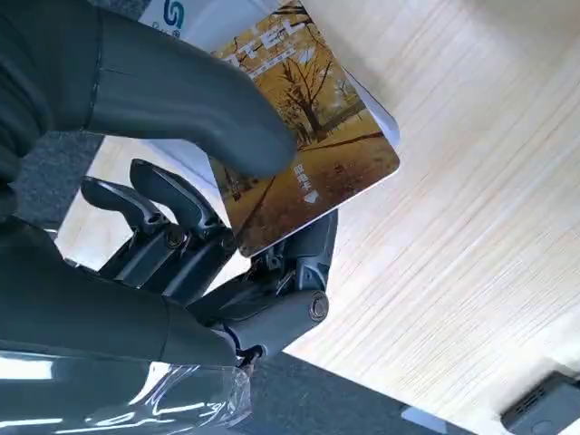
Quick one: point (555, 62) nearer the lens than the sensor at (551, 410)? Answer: yes
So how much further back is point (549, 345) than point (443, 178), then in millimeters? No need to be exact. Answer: 84 millimetres
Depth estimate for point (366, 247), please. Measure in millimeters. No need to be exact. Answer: 254 millimetres
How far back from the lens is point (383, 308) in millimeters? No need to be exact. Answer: 282 millimetres
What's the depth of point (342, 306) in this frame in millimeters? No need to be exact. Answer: 277 millimetres
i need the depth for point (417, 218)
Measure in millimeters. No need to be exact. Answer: 247 millimetres
